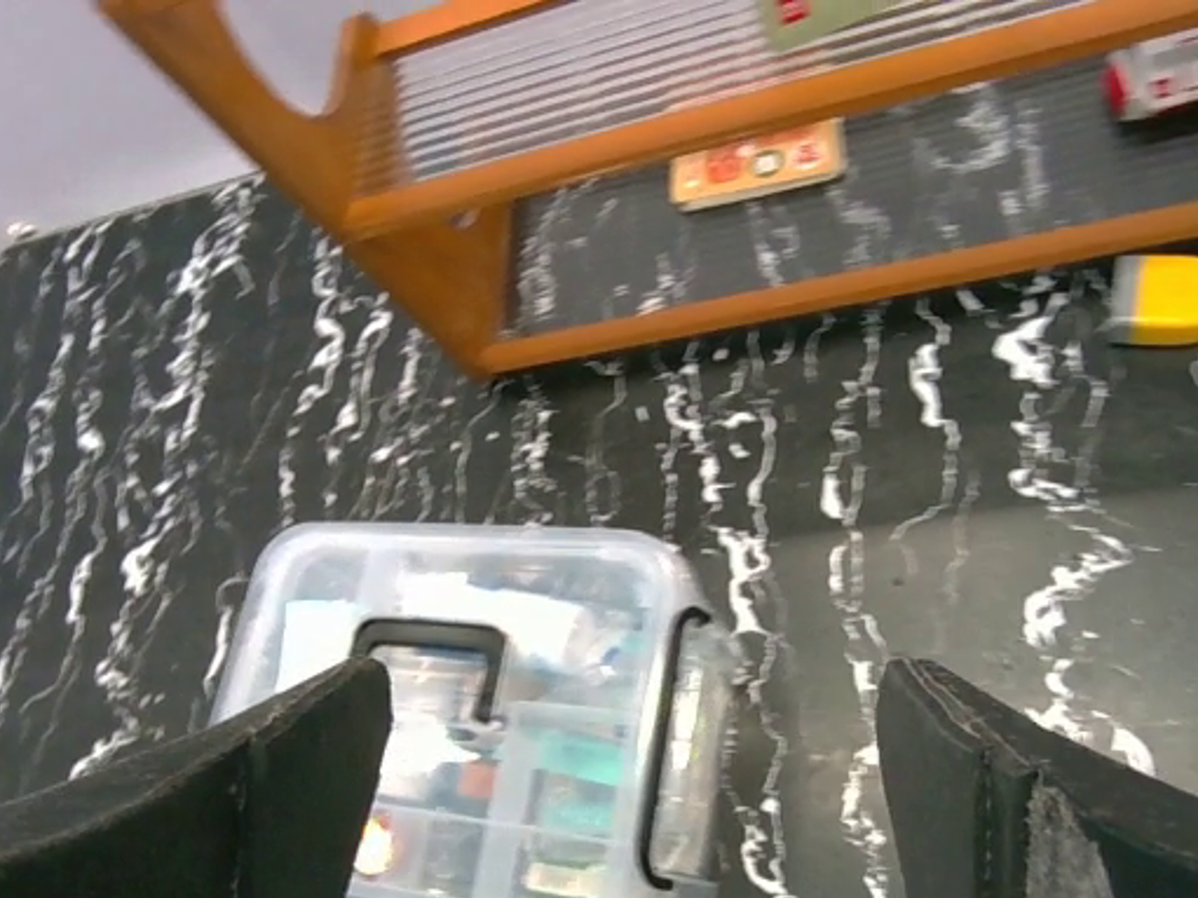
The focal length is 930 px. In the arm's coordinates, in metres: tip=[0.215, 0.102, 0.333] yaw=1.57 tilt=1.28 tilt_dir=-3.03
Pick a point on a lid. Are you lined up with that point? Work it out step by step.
Lid: at (531, 821)
Going straight down, the gripper lands at: (884, 844)
Offset right in the image ≈ -0.118 m
Offset up in the image ≈ 0.002 m
Image right, in the arm's axes = (cos(yaw), sin(yaw)) = (cos(1.57), sin(1.57)) = (0.001, 1.000)
Image up, in the arm's axes = (-sin(yaw), cos(yaw)) = (-1.000, 0.001)
Move = offset right × image right + offset up × image up = -0.118 × (0.001, 1.000) + 0.002 × (-1.000, 0.001) = (-0.002, -0.118) m
Target = tip + move = (0.215, 0.102) + (-0.002, -0.118) = (0.213, -0.016) m
Distance to move = √((-0.002)² + (-0.118)²) = 0.118 m
Lined up (within 0.02 m)? 0.118 ≥ 0.02, so no
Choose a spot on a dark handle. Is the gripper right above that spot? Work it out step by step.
Dark handle: at (380, 631)
Going straight down, the gripper lands at: (884, 844)
Offset right in the image ≈ -0.193 m
Offset up in the image ≈ 0.085 m
Image right, in the arm's axes = (cos(yaw), sin(yaw)) = (cos(1.57), sin(1.57)) = (0.001, 1.000)
Image up, in the arm's axes = (-sin(yaw), cos(yaw)) = (-1.000, 0.001)
Move = offset right × image right + offset up × image up = -0.193 × (0.001, 1.000) + 0.085 × (-1.000, 0.001) = (-0.085, -0.193) m
Target = tip + move = (0.215, 0.102) + (-0.085, -0.193) = (0.130, -0.091) m
Distance to move = √((-0.085)² + (-0.193)²) = 0.211 m
Lined up (within 0.02 m)? 0.211 ≥ 0.02, so no
